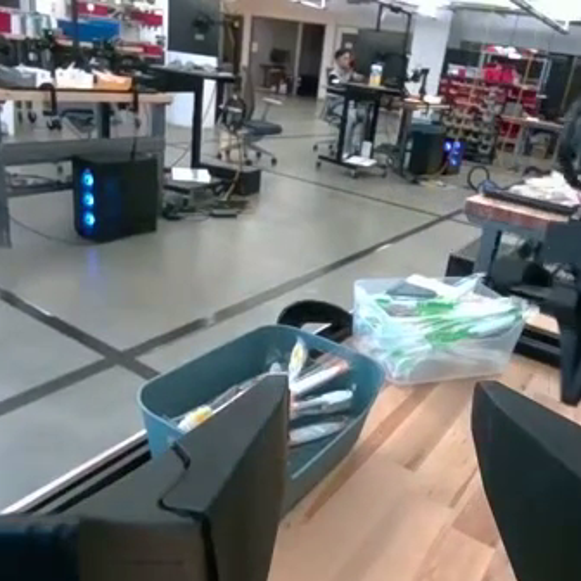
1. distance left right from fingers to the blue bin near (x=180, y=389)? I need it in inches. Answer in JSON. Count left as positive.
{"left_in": 5.6}
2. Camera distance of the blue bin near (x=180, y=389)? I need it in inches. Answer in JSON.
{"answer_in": 19.0}
